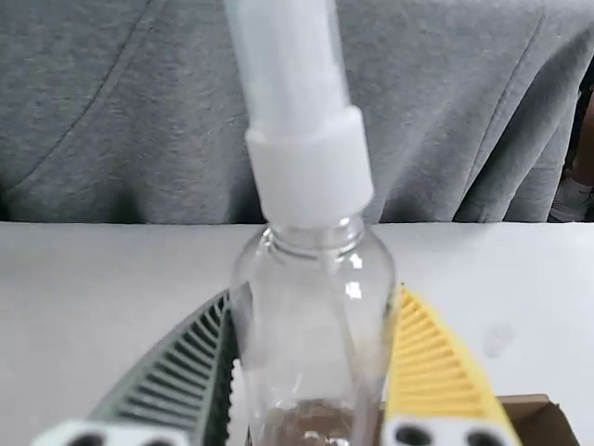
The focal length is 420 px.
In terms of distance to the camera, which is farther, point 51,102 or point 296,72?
point 51,102

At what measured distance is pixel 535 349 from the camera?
29.1 centimetres

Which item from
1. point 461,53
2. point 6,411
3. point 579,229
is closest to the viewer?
point 6,411

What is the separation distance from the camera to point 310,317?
96 mm

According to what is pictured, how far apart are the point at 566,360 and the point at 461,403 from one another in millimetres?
264

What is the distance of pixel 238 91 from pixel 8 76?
125mm

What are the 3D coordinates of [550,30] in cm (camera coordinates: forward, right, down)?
(25.6, 15.5, -11.8)

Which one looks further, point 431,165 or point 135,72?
point 431,165

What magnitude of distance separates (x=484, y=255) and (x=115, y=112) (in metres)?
0.296

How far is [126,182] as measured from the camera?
28.8 cm

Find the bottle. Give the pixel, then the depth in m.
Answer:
(311,353), 0.099 m

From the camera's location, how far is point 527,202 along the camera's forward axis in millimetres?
394

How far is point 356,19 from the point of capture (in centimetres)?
21.9

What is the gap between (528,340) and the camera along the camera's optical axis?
296mm

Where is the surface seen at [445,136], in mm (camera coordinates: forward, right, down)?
(306, 107, -63)

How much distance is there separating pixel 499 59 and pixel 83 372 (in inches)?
11.88

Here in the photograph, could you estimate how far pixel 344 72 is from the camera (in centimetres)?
23.8

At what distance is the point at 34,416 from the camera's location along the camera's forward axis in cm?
20.7
